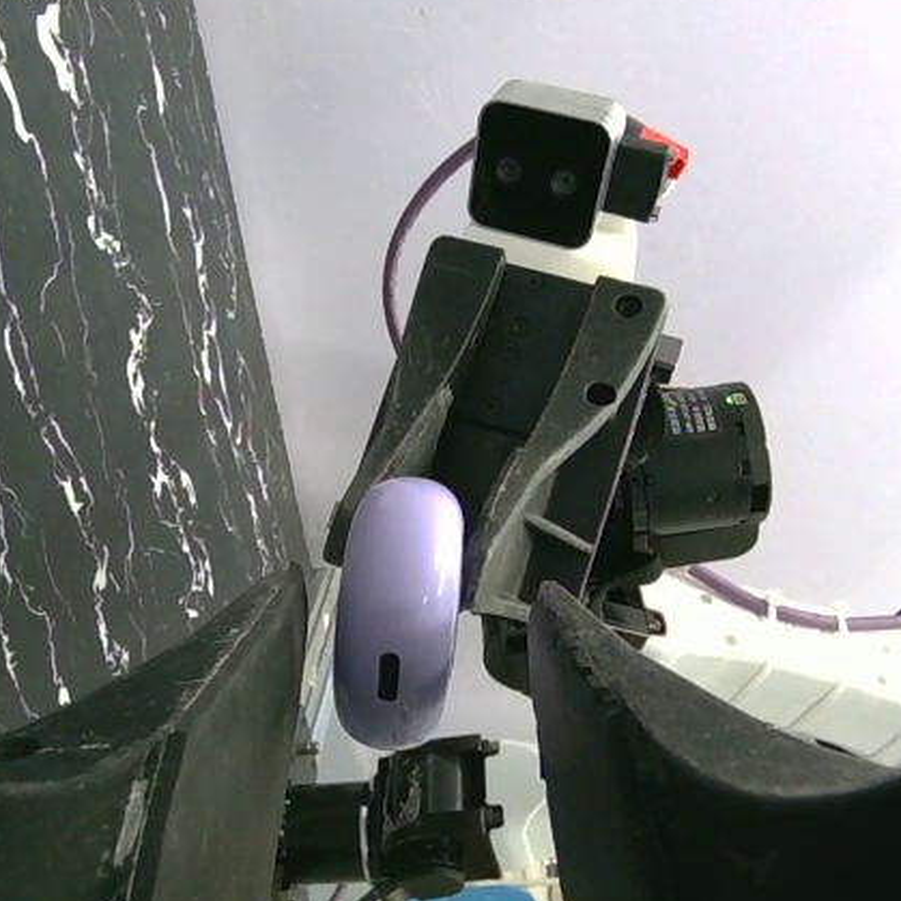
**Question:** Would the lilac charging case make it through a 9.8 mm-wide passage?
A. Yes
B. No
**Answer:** B

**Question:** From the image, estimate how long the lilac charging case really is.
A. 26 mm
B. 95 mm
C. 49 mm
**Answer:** C

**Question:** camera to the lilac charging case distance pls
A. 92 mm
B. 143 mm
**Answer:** B

